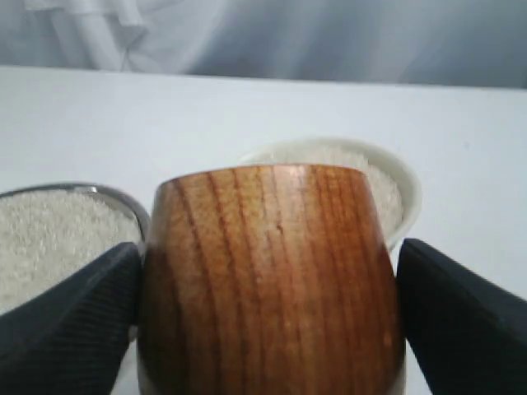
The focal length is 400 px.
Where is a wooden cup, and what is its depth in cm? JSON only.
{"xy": [269, 295], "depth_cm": 8.4}
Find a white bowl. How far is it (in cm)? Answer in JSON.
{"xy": [408, 184], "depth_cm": 22.9}
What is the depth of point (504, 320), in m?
0.073
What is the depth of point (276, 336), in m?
0.082
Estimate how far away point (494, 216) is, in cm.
26.4
